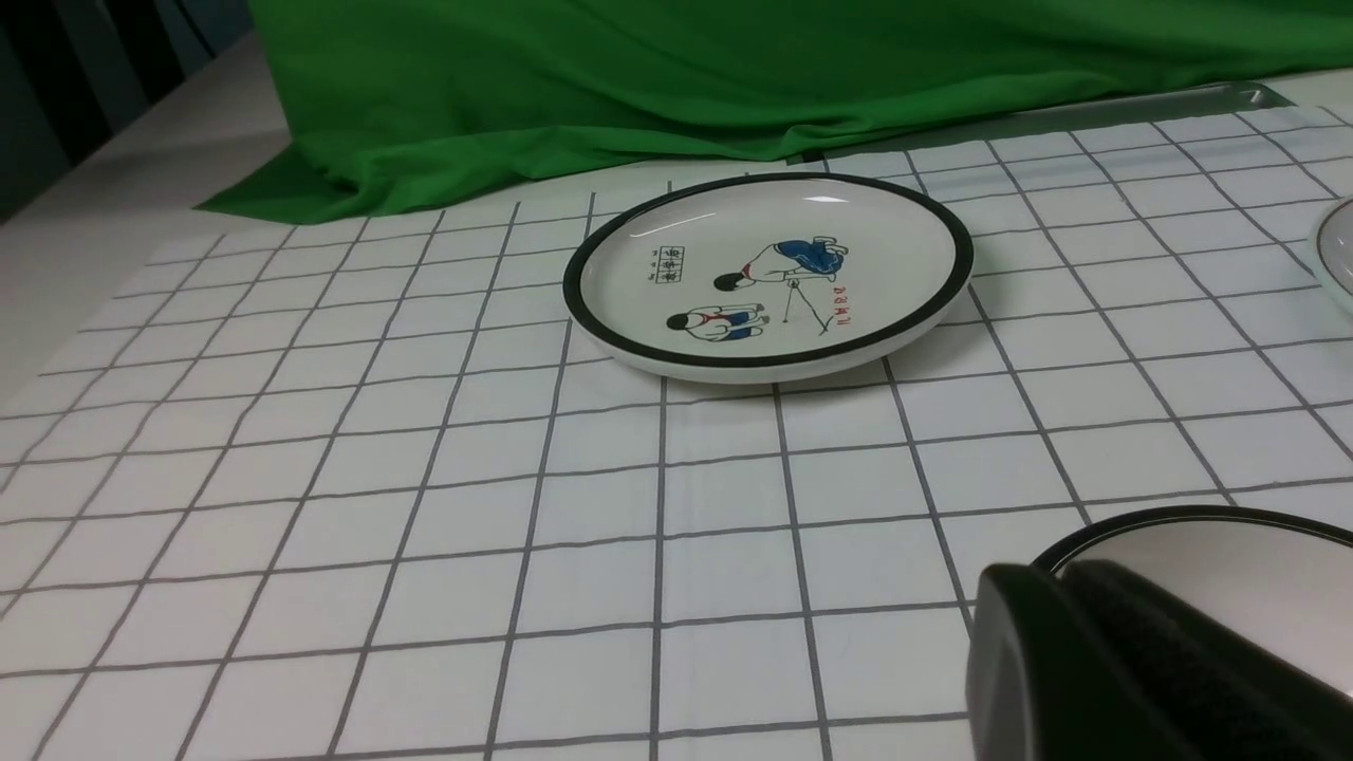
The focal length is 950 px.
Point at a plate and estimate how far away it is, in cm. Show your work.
Position in the image: (767, 278)
Opposite edges: (566, 300), (972, 257)
Span in the image = sqrt((972 - 566)**2 + (300 - 257)**2) = 408 px
Real span ~ 18.2 cm
Distance from the camera = focal length * real span / span in the image = 950 * 18.2 / 408 = 42.4 cm
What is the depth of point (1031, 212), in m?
0.493
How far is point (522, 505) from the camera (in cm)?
35.6
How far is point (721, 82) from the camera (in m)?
0.600
